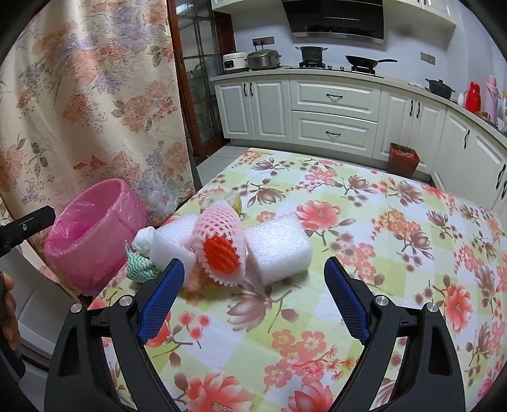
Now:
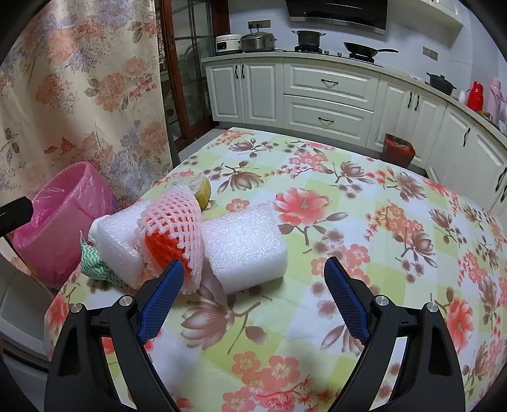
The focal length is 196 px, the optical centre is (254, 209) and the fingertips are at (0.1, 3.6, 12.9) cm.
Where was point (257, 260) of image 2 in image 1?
[289, 257]
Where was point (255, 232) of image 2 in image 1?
[286, 235]
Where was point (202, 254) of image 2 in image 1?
[245, 254]
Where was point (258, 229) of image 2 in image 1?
[288, 233]
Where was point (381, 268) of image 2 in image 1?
[385, 261]
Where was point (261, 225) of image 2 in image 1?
[291, 229]
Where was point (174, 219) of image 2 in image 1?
[227, 226]
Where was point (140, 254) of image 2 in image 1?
[196, 255]
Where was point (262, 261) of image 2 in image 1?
[293, 258]
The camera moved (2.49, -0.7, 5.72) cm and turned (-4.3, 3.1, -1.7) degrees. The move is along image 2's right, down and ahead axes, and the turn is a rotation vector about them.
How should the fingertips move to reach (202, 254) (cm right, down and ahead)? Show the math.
In image 1: (245, 254)
Lens distortion: too large to triangulate
Depth ~ 17.4 cm
Right of the camera ~ -4.8 cm
Down from the camera ~ 4.2 cm
Offset = (right, down, depth) - fingertips = (-4.8, 4.2, 17.4) - (0.1, 3.6, 12.9) = (-4.9, 0.6, 4.5) cm
Between the fingers? no
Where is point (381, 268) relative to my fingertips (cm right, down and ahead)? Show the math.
In image 1: (385, 261)
Lens distortion: too large to triangulate
Depth ~ 18.4 cm
Right of the camera ~ 14.7 cm
Down from the camera ~ 6.8 cm
Offset = (right, down, depth) - fingertips = (14.7, 6.8, 18.4) - (0.1, 3.6, 12.9) = (14.6, 3.2, 5.5) cm
Between the fingers? no
